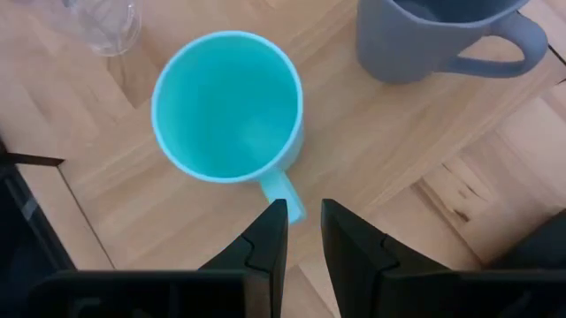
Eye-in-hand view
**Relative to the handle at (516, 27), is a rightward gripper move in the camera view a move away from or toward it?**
Toward.

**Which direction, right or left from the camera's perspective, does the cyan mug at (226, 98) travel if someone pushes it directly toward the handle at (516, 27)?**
Right.

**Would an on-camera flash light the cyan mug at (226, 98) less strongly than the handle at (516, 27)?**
Yes.

